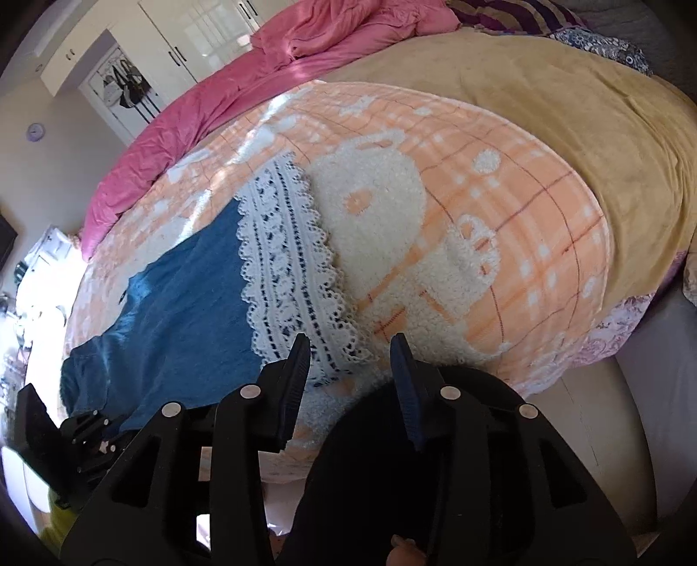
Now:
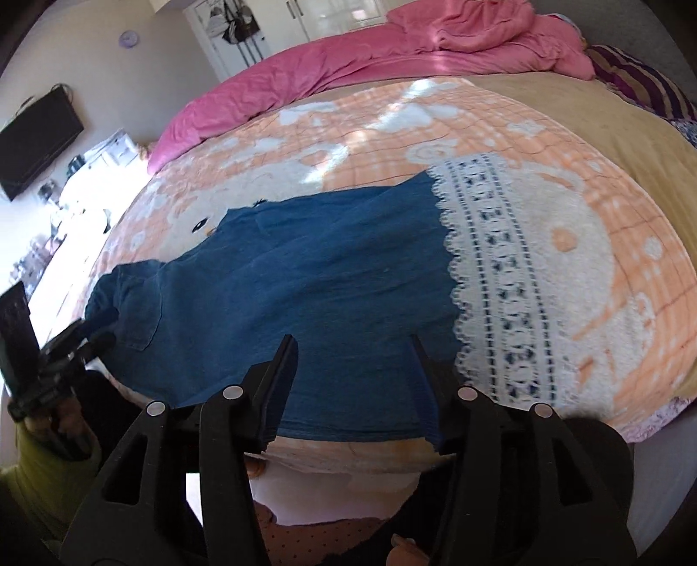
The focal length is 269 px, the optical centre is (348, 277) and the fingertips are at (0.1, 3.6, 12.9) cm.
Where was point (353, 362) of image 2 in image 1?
[200, 367]
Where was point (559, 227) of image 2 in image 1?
[356, 191]
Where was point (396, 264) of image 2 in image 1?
[217, 283]
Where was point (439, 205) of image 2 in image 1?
[240, 222]
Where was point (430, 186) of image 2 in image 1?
[237, 208]
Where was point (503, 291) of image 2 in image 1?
[276, 277]
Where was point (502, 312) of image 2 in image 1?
[276, 295]
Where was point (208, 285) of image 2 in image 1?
[126, 343]
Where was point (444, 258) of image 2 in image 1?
[240, 265]
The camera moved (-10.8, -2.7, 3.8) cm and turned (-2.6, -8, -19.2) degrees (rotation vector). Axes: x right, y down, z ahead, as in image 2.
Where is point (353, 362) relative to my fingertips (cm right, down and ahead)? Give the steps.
Match in image 1: (200, 367)
Lens distortion: too large to triangulate
Estimated depth ≈ 15.9 cm
Right of the camera ≈ 0.3 cm
Down from the camera ≈ 5.2 cm
Offset = (right, down, depth) - fingertips = (0.3, 5.2, 15.9) - (0.1, 3.6, 12.9) = (0.2, 1.6, 3.0) cm
Between the fingers? no
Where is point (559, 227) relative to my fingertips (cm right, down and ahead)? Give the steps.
Match in image 1: (356, 191)
Lens distortion: too large to triangulate
Estimated depth ≈ 16.1 cm
Right of the camera ≈ 16.7 cm
Down from the camera ≈ -4.0 cm
Offset = (right, down, depth) - fingertips = (16.7, -4.0, 16.1) - (0.1, 3.6, 12.9) = (16.6, -7.6, 3.2) cm
Between the fingers? no
